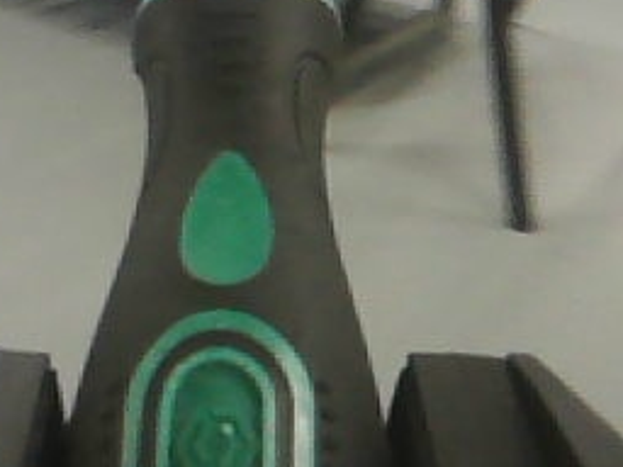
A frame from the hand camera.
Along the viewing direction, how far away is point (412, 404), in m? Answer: 0.10 metres
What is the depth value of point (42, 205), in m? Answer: 2.33 metres
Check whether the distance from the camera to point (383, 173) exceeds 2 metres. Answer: Yes
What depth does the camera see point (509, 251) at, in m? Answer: 2.29 metres
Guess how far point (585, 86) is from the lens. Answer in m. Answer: 2.98 metres
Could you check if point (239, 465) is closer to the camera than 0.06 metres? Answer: No
